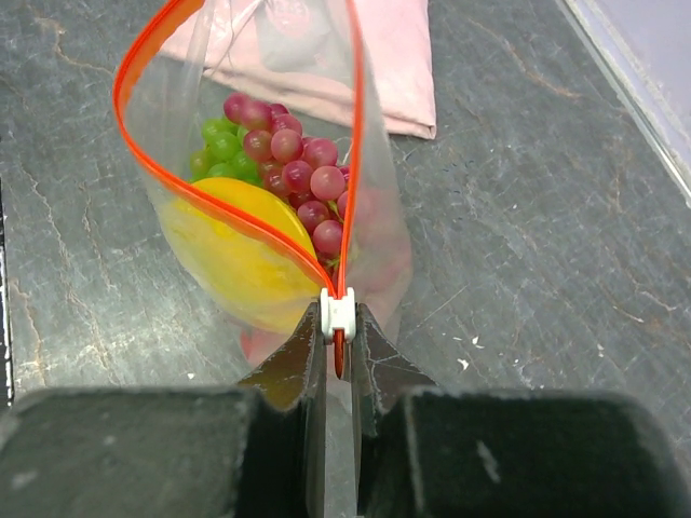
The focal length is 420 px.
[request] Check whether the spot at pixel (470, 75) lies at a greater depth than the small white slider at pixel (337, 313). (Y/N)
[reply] Y
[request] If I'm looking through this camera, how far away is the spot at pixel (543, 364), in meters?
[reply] I'd estimate 0.387 m.
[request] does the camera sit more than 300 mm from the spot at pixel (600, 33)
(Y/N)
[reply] Y
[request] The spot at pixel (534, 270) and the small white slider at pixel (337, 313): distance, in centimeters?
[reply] Straight line: 35.4 cm.
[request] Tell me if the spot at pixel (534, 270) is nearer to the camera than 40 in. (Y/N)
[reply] Y
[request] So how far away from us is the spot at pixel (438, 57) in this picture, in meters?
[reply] The spot at pixel (438, 57) sits about 0.514 m away.
